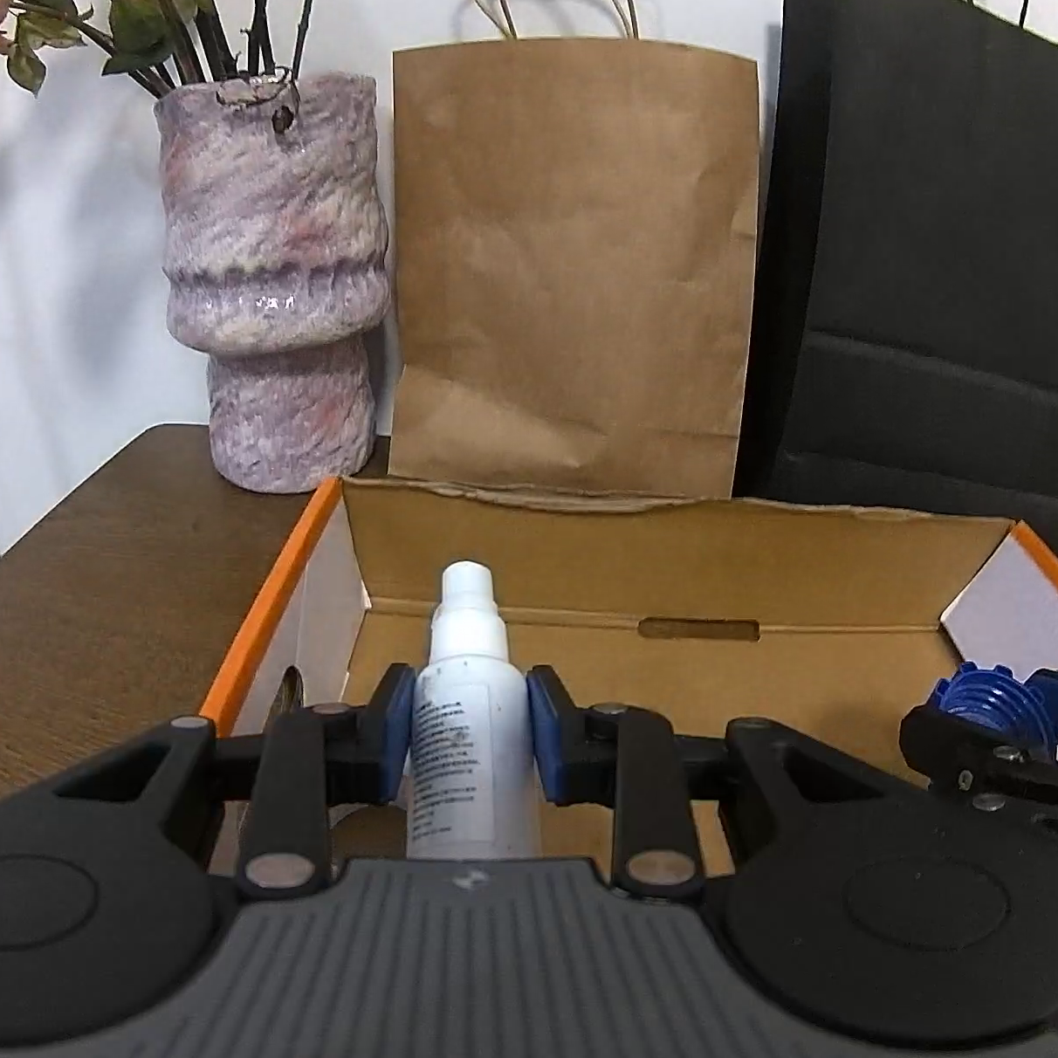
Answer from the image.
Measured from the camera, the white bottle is 11 centimeters away.
